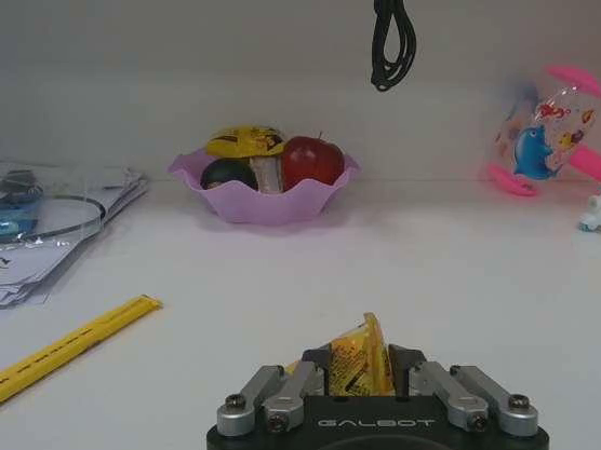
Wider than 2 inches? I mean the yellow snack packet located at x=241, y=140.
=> nope
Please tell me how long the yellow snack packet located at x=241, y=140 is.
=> 3.4 inches
